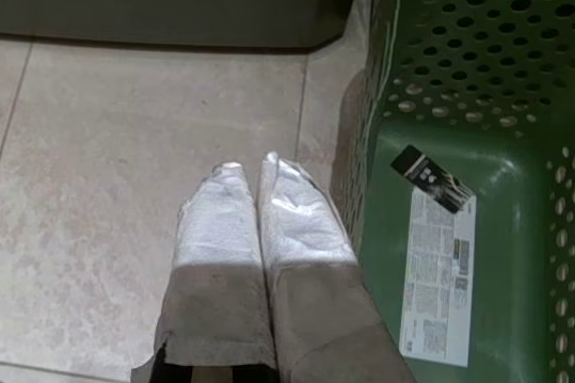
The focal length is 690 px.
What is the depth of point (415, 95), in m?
0.74
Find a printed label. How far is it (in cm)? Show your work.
Pixel: (437, 262)
Edge pixels: (433, 360), (442, 205)
Span in the image = √((442 − 433)² + (360 − 205)²) = 155 px
Real span ≈ 17.2 cm
Distance from the camera = focal length × real span ÷ span in the image = 690 × 17.2 ÷ 155 = 76.6 cm
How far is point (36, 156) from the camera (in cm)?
79.8
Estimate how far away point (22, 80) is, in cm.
83.6
